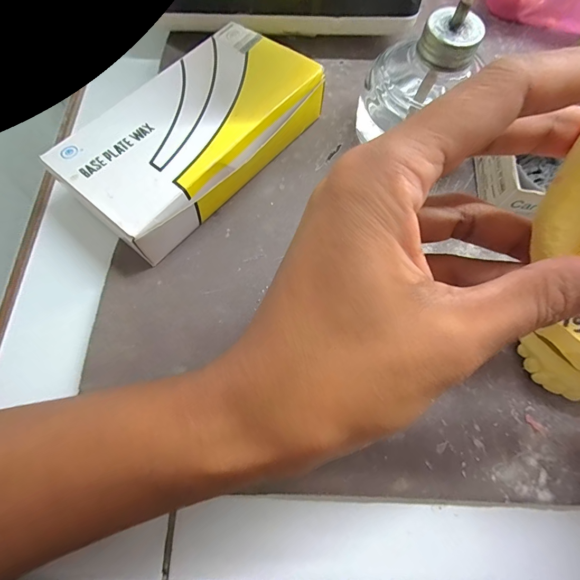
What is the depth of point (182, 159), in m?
0.19
